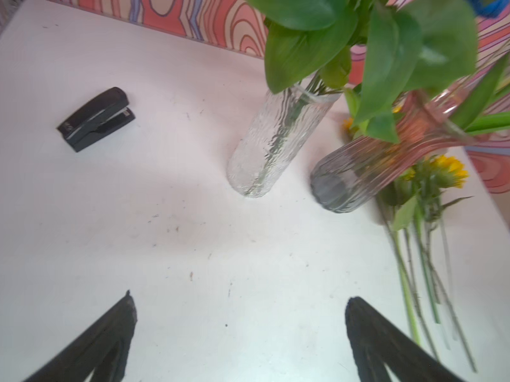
To point right at the black stapler, I need to shift 0.191 m to the left and 0.038 m up.
